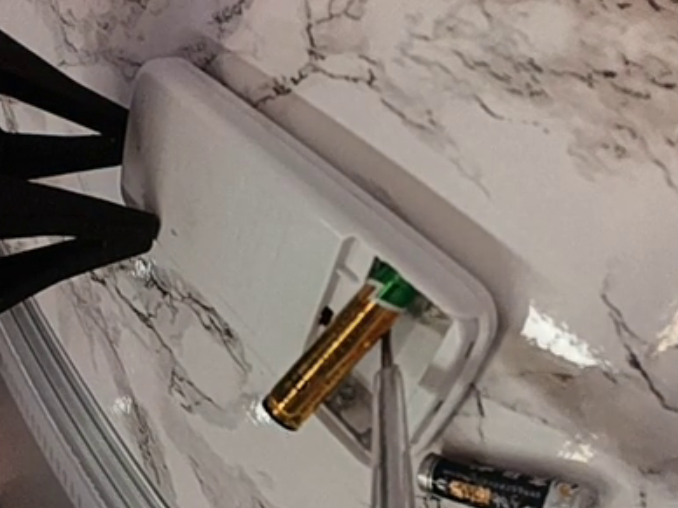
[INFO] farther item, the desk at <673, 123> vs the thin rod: The thin rod.
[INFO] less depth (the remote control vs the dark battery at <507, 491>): The dark battery.
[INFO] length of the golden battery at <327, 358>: 4.2 cm.
